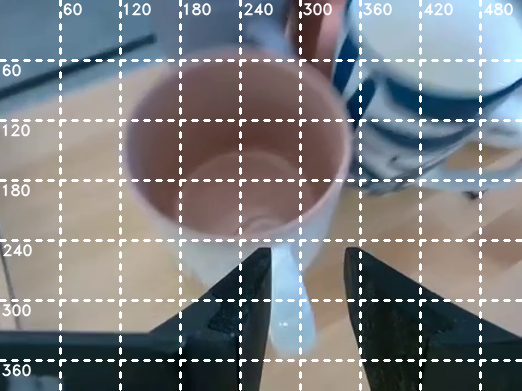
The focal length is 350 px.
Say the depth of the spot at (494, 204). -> 38.5 cm
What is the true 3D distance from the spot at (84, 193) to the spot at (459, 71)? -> 21.5 cm
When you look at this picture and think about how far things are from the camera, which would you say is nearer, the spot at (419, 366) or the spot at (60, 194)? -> the spot at (419, 366)
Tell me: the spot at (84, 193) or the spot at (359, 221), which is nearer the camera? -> the spot at (84, 193)
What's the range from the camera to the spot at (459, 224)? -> 37.5 cm
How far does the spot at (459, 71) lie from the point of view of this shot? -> 13.6 cm
